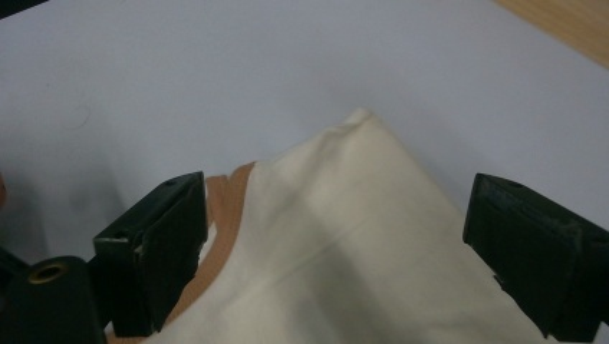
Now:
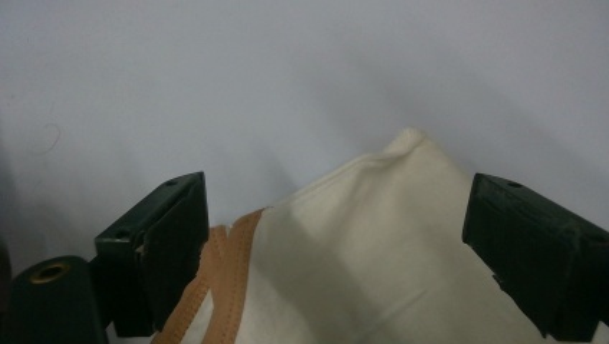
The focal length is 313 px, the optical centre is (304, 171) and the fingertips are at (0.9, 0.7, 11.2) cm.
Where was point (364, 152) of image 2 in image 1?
[326, 125]
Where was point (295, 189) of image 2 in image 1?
[276, 150]
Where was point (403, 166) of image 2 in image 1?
[356, 133]
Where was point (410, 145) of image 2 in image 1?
[361, 118]
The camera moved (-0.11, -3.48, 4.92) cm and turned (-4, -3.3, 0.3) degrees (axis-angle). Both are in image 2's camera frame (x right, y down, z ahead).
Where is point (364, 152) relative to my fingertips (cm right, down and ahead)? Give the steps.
Match in image 1: (326, 125)
Lens distortion: small
Without the rotation = (326, 125) rotated by (4, 3.3, -0.3) degrees = (344, 102)
Parallax in y = 102 - 152 = -50 px
Pixels from centre = 102 - 171 = -69 px
Depth = (focal length * move down - pixels from centre * move ahead) / parallax = (313 * (-3.48) - (-69) * 4.92) / (-50) = (-1089.24 - (-339.48)) / (-50) = -749.76 / (-50) = 15.0 cm
Right of the camera = (x - centre x) * depth / focal length = (364 - 304) * 15.0 / 313 = 2.9 cm
Down from the camera = (y - centre y) * depth / focal length = (152 - 171) * 15.0 / 313 = -0.9 cm
From the fingertips = (right, down, depth) - fingertips = (2.9, -0.9, 15.0) - (0.9, 0.7, 11.2) = (2.0, -1.6, 3.8) cm
Between the fingers? no
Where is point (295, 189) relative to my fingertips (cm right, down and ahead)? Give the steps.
Match in image 1: (276, 150)
Lens distortion: small
Without the rotation = (276, 150) rotated by (4, 3.3, -0.3) degrees = (294, 128)
Parallax in y = 128 - 189 = -61 px
Pixels from centre = 128 - 171 = -43 px
Depth = (focal length * move down - pixels from centre * move ahead) / parallax = (313 * (-3.48) - (-43) * 4.92) / (-61) = (-1089.24 - (-211.56)) / (-61) = -877.68 / (-61) = 14.4 cm
Right of the camera = (x - centre x) * depth / focal length = (295 - 304) * 14.4 / 313 = -0.4 cm
Down from the camera = (y - centre y) * depth / focal length = (189 - 171) * 14.4 / 313 = 0.8 cm
From the fingertips = (right, down, depth) - fingertips = (-0.4, 0.8, 14.4) - (0.9, 0.7, 11.2) = (-1.3, 0.1, 3.2) cm
Between the fingers? no
